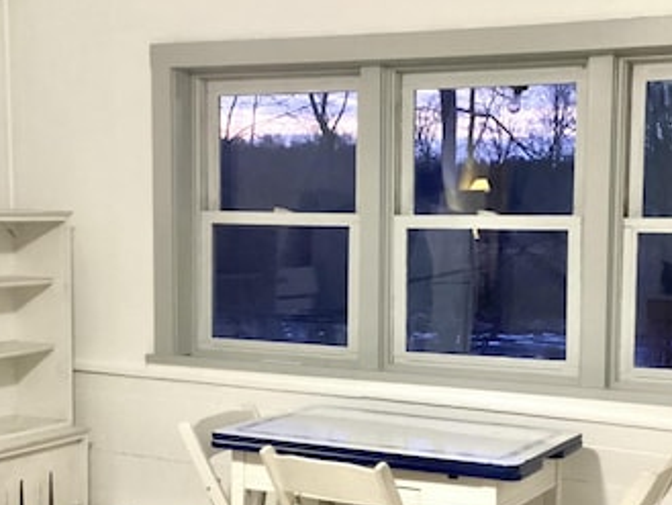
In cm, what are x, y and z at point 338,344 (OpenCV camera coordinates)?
(1, 36, 451)

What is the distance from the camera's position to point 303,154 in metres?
4.59

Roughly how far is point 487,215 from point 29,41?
2.08 meters

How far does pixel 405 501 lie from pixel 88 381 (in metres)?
1.96

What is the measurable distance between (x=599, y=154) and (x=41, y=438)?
2.40 m

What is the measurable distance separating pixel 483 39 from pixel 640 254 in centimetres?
92

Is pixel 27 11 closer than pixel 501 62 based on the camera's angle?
No

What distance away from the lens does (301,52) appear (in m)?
4.33

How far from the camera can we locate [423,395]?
406 centimetres

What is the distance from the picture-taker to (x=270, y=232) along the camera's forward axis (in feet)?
15.3

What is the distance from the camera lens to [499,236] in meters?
4.17

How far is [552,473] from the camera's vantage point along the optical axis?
11.9ft

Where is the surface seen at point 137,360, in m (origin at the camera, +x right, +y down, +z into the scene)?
(-0.81, 0.45, 4.74)

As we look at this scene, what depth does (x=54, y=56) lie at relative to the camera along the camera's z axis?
486 cm

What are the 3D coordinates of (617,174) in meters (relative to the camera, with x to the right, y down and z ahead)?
(0.96, -0.27, 3.87)

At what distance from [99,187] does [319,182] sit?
3.09 feet

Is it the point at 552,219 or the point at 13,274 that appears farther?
the point at 13,274

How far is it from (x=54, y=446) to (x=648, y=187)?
251 centimetres

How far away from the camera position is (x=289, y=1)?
14.4ft

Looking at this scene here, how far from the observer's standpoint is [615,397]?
3.76 meters
